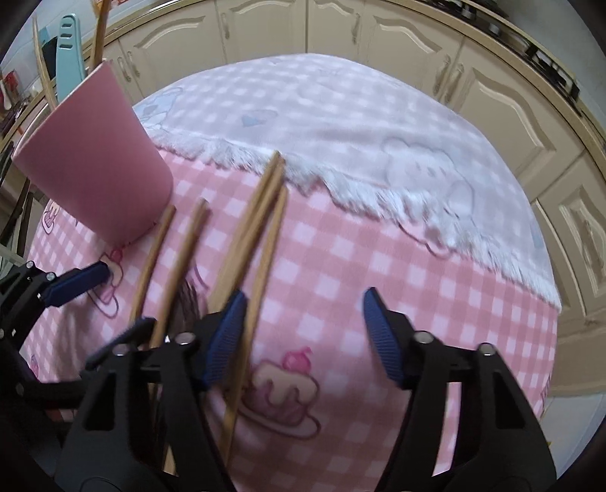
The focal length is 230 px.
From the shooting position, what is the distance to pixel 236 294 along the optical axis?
0.368 ft

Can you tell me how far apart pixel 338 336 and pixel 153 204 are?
143 mm

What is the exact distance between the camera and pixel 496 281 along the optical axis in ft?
0.40

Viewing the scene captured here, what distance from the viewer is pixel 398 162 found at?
0.16m

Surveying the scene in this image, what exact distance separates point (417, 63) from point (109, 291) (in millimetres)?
849

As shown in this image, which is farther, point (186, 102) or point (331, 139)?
point (186, 102)

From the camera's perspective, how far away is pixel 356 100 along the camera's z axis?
19.3cm

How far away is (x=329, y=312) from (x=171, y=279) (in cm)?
9.3

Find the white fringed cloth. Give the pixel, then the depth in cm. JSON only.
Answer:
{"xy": [341, 125], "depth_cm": 17.5}

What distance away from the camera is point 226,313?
9.5 centimetres

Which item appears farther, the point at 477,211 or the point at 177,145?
the point at 177,145

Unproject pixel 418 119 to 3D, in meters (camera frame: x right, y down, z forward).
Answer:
(0.108, -0.108, 0.185)

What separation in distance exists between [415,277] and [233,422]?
134 millimetres

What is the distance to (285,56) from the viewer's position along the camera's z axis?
0.24 meters

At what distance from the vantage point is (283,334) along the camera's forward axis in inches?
4.51

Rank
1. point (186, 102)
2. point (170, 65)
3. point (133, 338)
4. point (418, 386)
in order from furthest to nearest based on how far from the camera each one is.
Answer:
1. point (170, 65)
2. point (186, 102)
3. point (133, 338)
4. point (418, 386)

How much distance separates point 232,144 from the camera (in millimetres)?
165

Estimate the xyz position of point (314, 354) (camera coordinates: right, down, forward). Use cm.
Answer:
(0.5, 6.3, 11.0)
